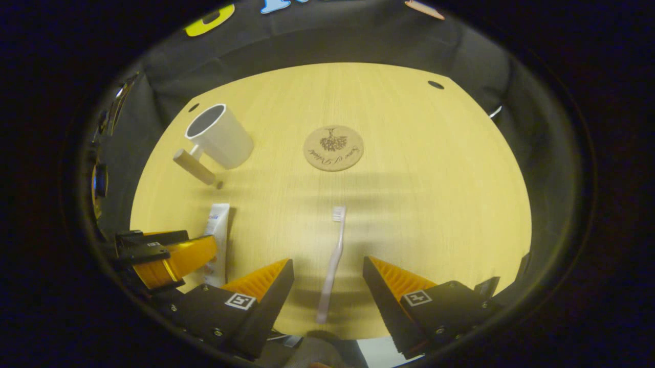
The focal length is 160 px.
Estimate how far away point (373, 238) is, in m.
0.17
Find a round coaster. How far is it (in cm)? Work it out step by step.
Location: (333, 148)
Edges: (303, 148), (363, 148)
Span in the image = 363 - 303 = 60 px
Actual span: about 8.4 cm
Distance = focal length * actual span / span in the image = 160 * 8.4 / 60 = 22.4 cm
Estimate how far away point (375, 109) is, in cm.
25.8
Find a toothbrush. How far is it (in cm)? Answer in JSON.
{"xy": [340, 208], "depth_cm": 18.8}
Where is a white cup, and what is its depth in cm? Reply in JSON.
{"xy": [217, 133], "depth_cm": 15.9}
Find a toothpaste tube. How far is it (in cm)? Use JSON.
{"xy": [217, 221], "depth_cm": 17.3}
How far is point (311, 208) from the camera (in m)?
0.19
